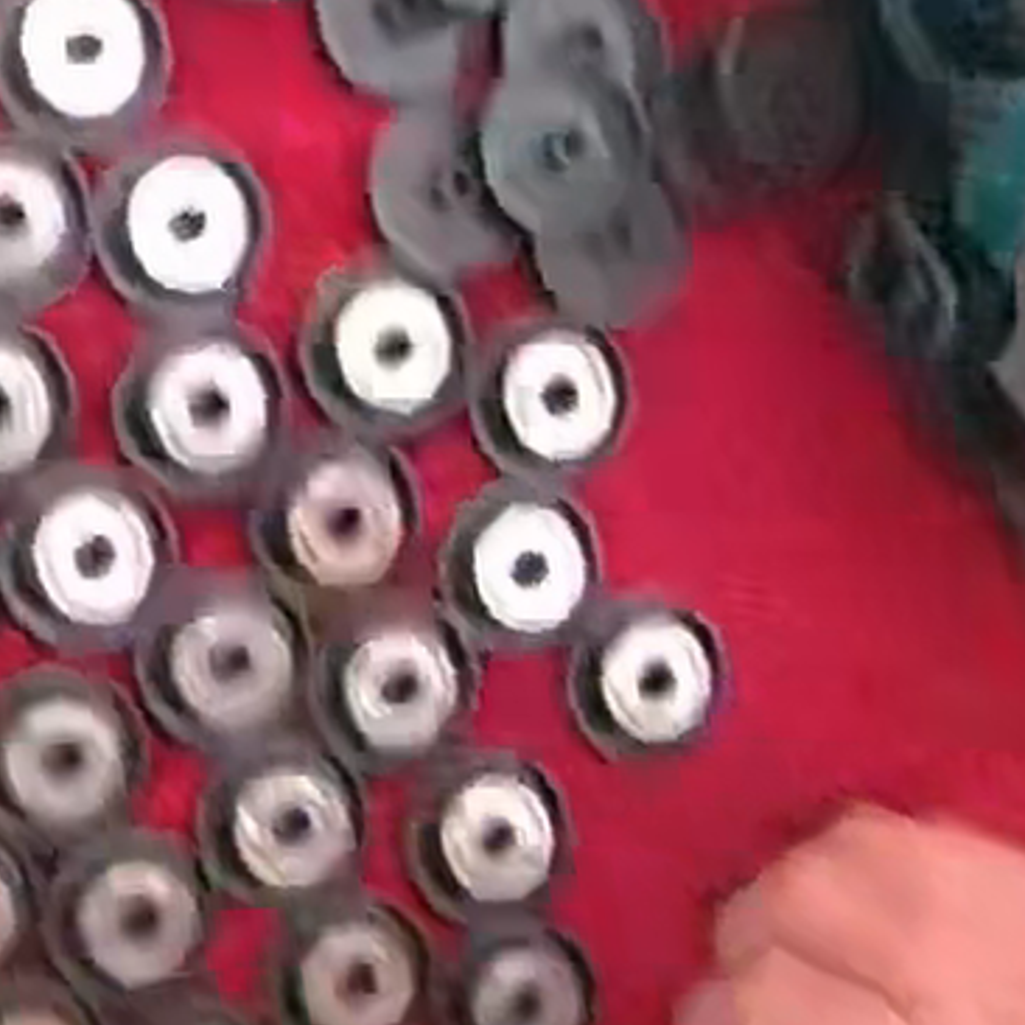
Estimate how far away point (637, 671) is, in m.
0.427
